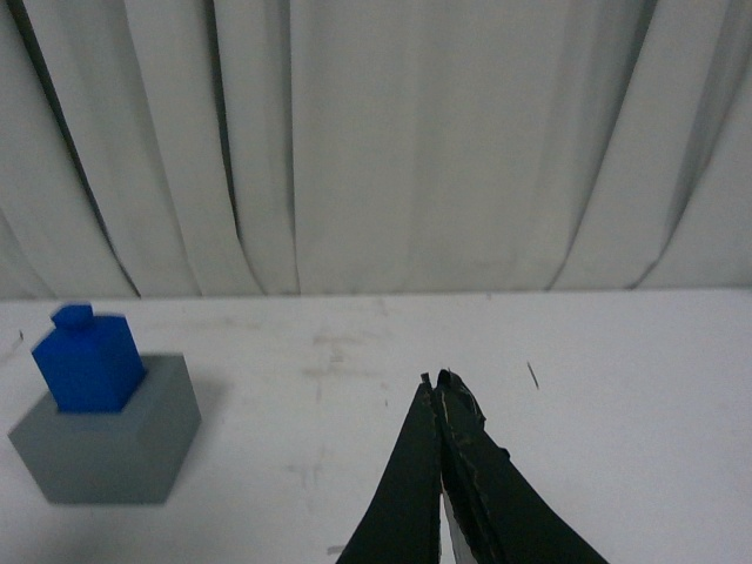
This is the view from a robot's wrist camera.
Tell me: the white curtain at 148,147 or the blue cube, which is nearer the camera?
The blue cube.
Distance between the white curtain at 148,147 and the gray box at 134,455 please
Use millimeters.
322 millimeters.
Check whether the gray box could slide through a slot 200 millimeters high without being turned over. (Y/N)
Y.
